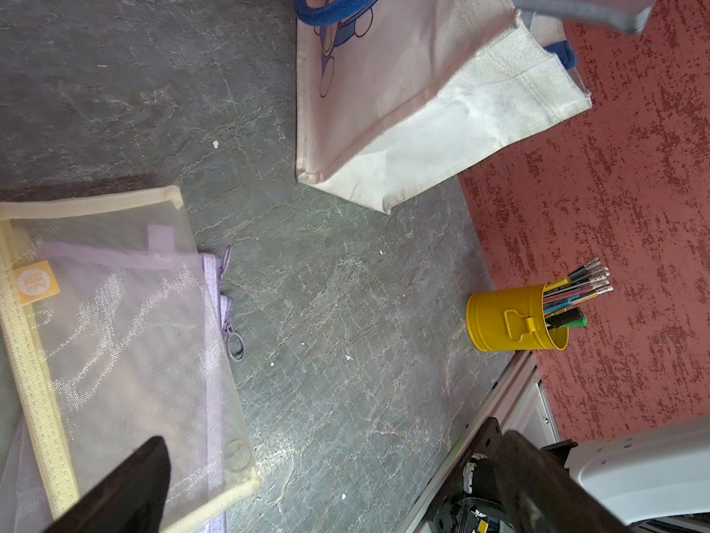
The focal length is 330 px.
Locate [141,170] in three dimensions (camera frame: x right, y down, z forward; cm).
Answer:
(-17.6, -7.4, 26.0)

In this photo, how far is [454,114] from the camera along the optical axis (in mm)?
313

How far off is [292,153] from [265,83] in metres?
0.078

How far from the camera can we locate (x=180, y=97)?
0.292 m

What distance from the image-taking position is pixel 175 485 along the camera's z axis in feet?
0.775

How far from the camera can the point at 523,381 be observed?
2.125 ft

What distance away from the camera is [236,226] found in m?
0.308

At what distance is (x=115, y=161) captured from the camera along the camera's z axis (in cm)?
24.8

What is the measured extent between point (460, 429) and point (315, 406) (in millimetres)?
262

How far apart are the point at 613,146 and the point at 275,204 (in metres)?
0.525

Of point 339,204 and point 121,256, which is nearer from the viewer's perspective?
point 121,256

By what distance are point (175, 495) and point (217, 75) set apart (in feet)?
1.129

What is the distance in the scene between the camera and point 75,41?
24.2 centimetres

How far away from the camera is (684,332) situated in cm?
54.0

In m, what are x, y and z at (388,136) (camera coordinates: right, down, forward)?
(0.029, -0.109, 0.299)

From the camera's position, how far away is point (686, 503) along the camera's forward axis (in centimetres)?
28.8

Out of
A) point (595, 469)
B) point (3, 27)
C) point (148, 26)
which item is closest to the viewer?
point (3, 27)

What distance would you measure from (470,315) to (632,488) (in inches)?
10.65

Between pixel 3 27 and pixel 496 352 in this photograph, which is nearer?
pixel 3 27

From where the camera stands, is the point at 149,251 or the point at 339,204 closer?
the point at 149,251

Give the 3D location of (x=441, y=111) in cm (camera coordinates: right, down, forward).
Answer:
(7.7, -13.2, 30.5)

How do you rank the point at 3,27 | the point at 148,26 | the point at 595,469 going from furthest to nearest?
the point at 595,469 > the point at 148,26 > the point at 3,27

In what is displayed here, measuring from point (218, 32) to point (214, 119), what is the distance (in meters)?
0.095
